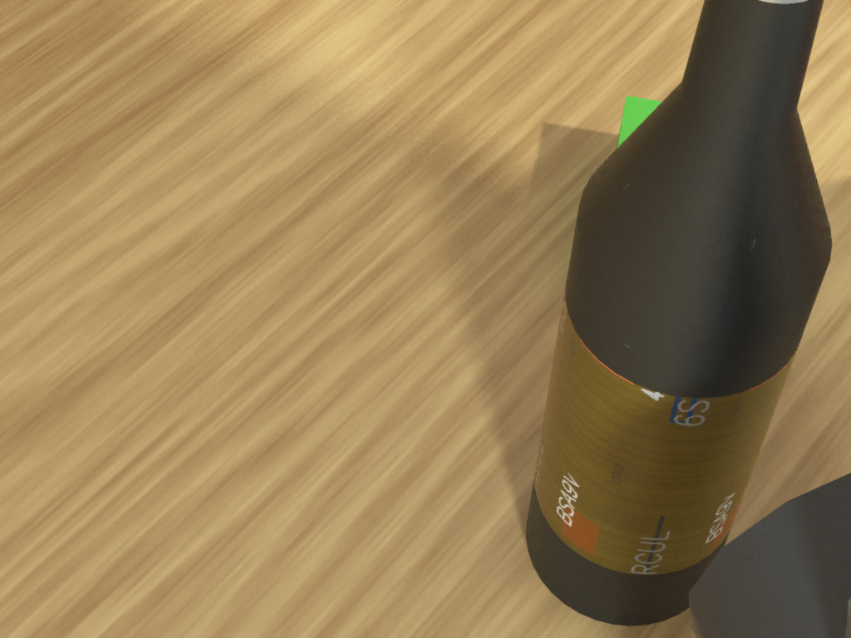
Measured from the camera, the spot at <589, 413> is 49.5 cm away.
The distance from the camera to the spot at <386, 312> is 67.4 cm.
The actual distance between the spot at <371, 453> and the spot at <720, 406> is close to 19.5 cm.
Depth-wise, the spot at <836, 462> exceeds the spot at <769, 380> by 16.1 cm.
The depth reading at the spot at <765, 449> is 63.6 cm.
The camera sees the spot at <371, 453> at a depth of 62.8 cm.
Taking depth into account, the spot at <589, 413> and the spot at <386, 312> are 19.4 cm apart.
